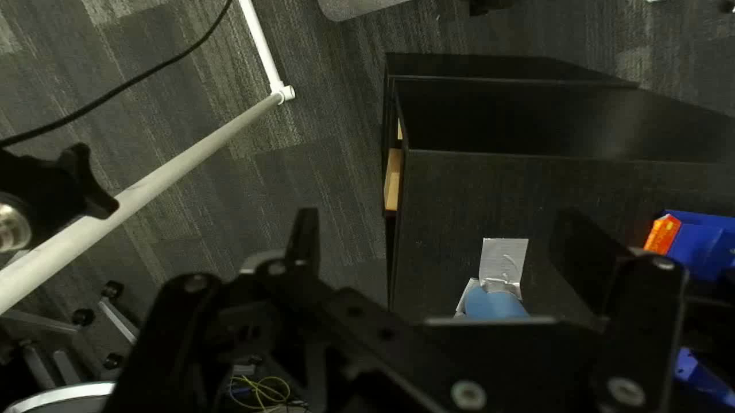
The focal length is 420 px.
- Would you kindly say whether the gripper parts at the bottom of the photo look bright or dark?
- The gripper parts look very dark, with little detail visible in them.
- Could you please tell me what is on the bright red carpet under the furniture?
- The carpet is actually dark grey rather than bright red.
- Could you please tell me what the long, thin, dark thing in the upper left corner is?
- A black cable
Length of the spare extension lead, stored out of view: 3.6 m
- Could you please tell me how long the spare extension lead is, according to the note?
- The spare extension lead is 3.6 m long.
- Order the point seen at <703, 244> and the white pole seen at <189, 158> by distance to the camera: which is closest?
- The point seen at <703, 244>.
